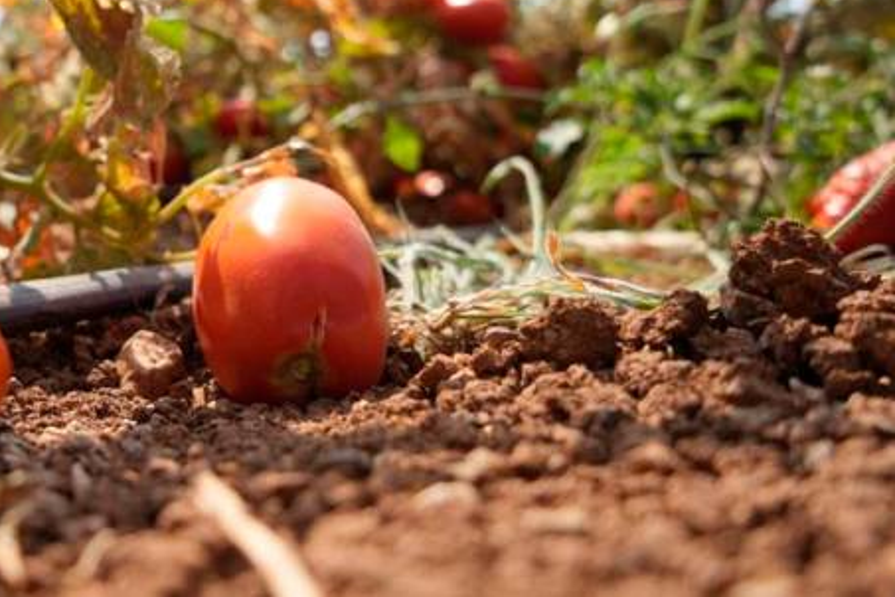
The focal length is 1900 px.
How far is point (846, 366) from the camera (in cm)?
39.6
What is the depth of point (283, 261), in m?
0.440
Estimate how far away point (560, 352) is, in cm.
42.9
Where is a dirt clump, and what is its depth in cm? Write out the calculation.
Pixel: (789, 273)
Opposite edges: (732, 263), (870, 285)
Apparent size = sqrt((870 - 732)^2 + (285 - 263)^2) = 140 px
Actual size ≈ 3.2 cm
Depth = focal length * actual size / apparent size = 1900 * 3.2 / 140 = 43.4 cm
